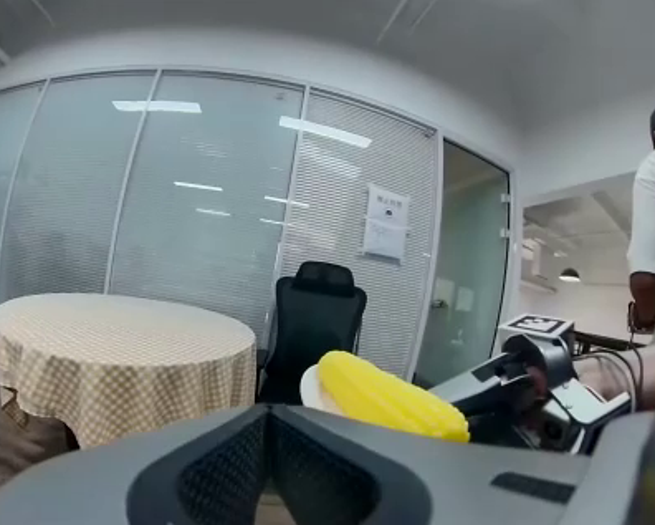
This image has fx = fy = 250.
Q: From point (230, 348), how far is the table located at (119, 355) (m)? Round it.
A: Roughly 0.3 m
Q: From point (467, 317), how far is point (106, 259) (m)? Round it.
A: Roughly 2.8 m
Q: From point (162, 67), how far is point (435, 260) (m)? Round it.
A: Roughly 2.5 m
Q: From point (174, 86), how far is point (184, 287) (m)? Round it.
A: Roughly 1.5 m
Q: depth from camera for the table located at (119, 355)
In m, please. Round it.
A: Roughly 0.4 m
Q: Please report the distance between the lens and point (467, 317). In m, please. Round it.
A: Roughly 2.1 m
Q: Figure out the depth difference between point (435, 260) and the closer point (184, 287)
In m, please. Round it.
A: Roughly 0.6 m
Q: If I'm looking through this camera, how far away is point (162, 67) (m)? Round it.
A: Roughly 1.3 m
